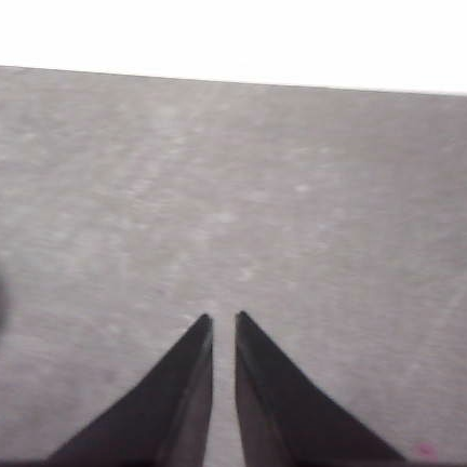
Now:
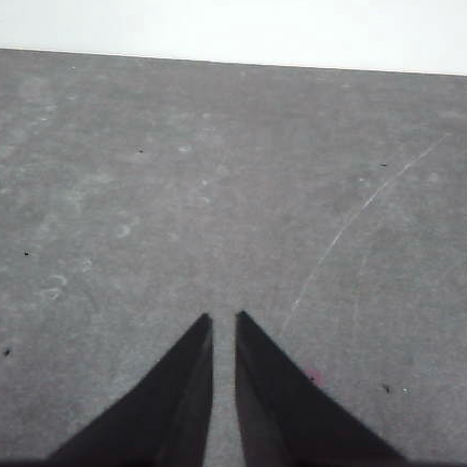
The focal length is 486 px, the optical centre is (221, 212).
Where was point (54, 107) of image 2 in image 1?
[183, 139]
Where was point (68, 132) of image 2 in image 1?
[195, 166]
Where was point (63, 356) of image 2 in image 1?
hidden
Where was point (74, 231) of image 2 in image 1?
[201, 272]
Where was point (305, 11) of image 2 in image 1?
[433, 38]
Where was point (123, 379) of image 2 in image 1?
hidden
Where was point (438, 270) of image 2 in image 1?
out of view
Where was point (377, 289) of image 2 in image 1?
out of view
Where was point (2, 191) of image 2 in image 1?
[141, 227]
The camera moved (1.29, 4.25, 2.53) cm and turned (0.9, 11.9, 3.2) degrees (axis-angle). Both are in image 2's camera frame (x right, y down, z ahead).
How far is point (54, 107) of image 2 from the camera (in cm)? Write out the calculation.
In image 1: (183, 139)
Lens distortion: small
Without the rotation = (183, 139) rotated by (-0.9, -11.9, -3.2) degrees = (74, 149)
Parallax in y = 149 - 107 = 42 px
Pixels from centre = 149 - 212 = -63 px
Depth = (focal length · move down - pixels from centre · move ahead) / parallax = (486 · 4.25 - (-63) · 2.53) / 42 = (2065.5 - (-159.39)) / 42 = 2224.89 / 42 = 53.0 cm
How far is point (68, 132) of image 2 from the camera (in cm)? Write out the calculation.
In image 1: (195, 166)
Lens distortion: small
Without the rotation = (195, 166) rotated by (-0.9, -11.9, -3.2) degrees = (89, 177)
Parallax in y = 177 - 132 = 45 px
Pixels from centre = 177 - 212 = -35 px
Depth = (focal length · move down - pixels from centre · move ahead) / parallax = (486 · 4.25 - (-35) · 2.53) / 45 = (2065.5 - (-88.55)) / 45 = 2154.05 / 45 = 47.9 cm
